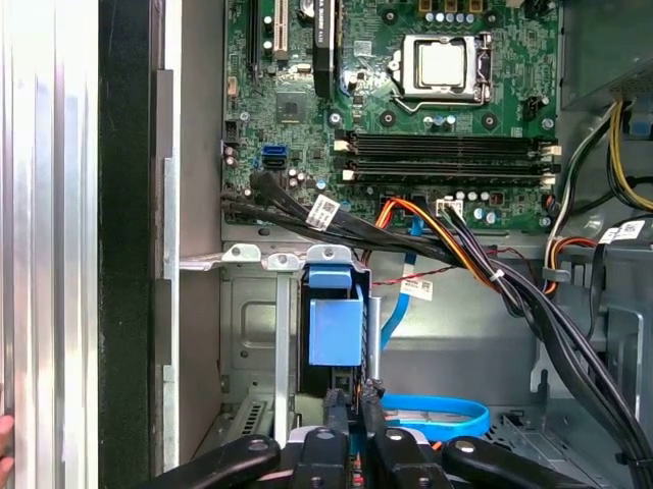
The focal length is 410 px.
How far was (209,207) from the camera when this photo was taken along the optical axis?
266 mm

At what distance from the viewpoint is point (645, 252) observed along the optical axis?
20.7cm

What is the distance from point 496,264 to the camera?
249 mm

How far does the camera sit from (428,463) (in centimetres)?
9.6

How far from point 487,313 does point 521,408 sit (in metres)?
0.081

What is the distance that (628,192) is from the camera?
26.6cm

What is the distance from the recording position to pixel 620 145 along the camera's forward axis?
1.004 ft

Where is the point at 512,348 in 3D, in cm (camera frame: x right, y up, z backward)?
(14.9, -7.9, -31.9)

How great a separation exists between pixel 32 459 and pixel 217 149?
0.294 metres

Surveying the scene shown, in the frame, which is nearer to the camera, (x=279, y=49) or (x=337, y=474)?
(x=337, y=474)

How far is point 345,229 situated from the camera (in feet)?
0.764

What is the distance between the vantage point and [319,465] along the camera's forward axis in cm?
9.5

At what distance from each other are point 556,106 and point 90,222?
37.2 centimetres

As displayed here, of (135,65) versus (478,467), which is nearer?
(478,467)

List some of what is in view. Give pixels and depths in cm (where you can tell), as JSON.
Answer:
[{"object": "silver drive cage", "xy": [283, 346], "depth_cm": 16.2}, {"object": "blue flat cable", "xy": [471, 424]}]

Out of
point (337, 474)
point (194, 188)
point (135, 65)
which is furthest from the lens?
point (194, 188)

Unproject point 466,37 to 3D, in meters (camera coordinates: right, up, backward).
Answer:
(0.102, 0.154, -0.290)

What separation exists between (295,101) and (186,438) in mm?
230
